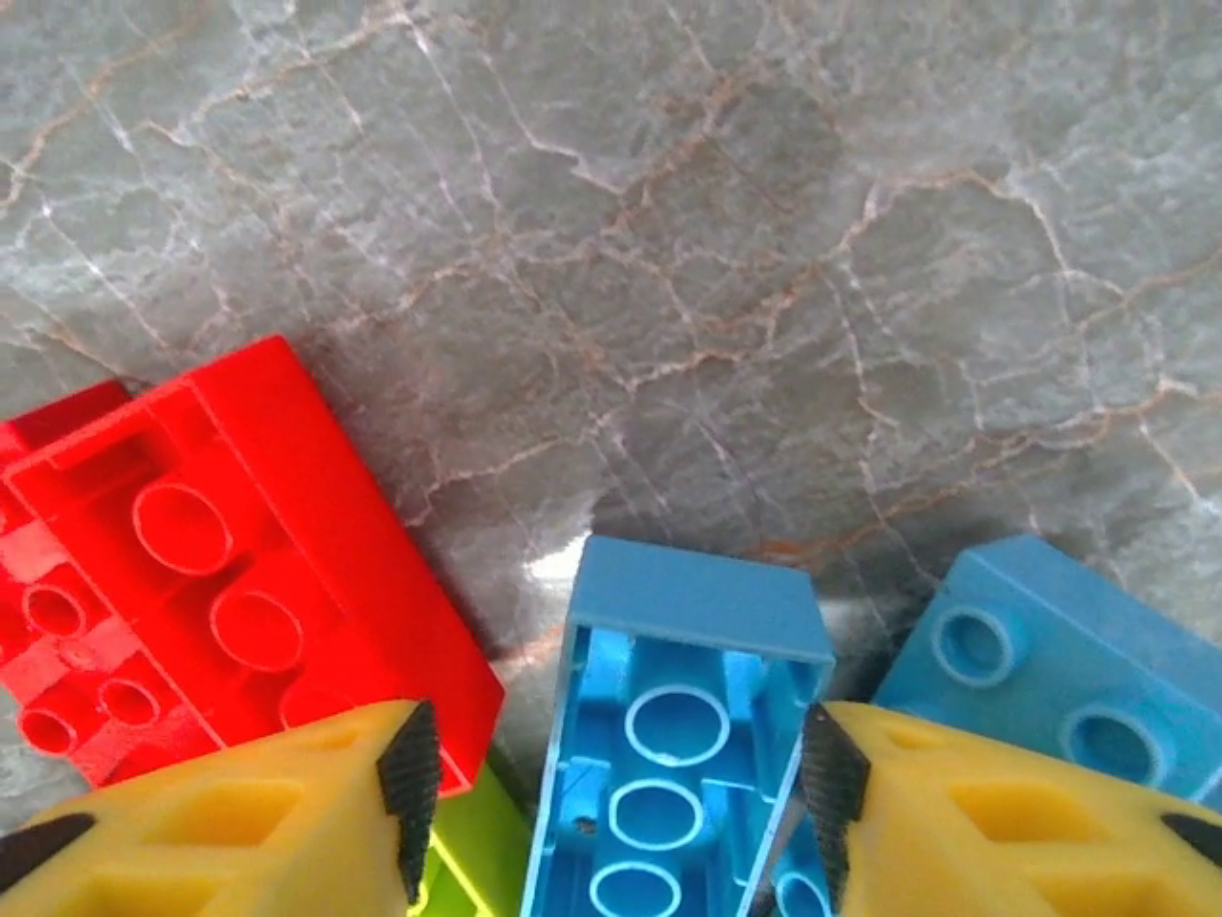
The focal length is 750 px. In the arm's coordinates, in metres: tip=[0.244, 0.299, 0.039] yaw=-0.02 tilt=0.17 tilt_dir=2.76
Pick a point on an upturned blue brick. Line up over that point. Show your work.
Upturned blue brick: at (678, 746)
Spot straight below the gripper: (621, 733)
Gap right in the picture: about 0.007 m
Gap up in the picture: about 0.000 m
Picture right, in the arm's axes = (cos(yaw), sin(yaw)) = (cos(-0.02), sin(-0.02)) = (1.000, -0.020)
Picture up, in the arm's axes = (-sin(yaw), cos(yaw)) = (0.020, 1.000)
Move = gap right * picture right + gap up * picture up = 0.007 * (1.000, -0.020) + 0.000 * (0.020, 1.000) = (0.007, 0.000) m
Goal = tip + move = (0.244, 0.299) + (0.007, 0.000) = (0.251, 0.299) m
Length of the move = sqrt(0.007^2 + 0.000^2) = 0.007 m
Already lined up (within 0.02 m)? 0.007 < 0.02, so yes
